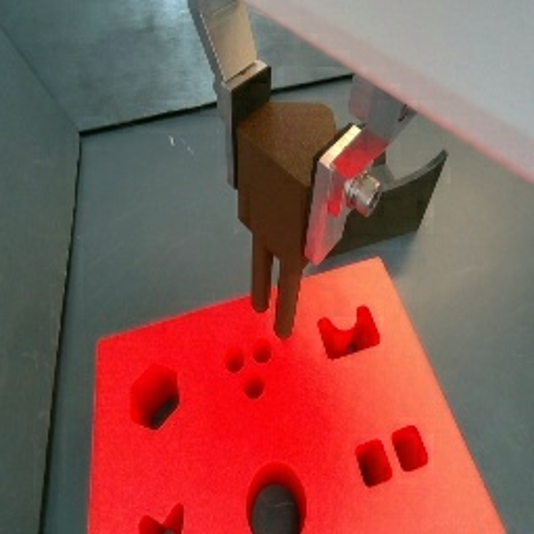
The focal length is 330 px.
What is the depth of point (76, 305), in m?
0.312
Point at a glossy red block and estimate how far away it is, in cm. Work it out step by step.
Location: (199, 411)
Edge pixels: (96, 397), (443, 397)
Size in pixels = 443 - 96 = 347 px
Actual size ≈ 23.2 cm
Distance from the camera = focal length × actual size / size in pixels = 330 × 23.2 / 347 = 22.1 cm
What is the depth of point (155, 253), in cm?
33.8
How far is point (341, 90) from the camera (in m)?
0.468
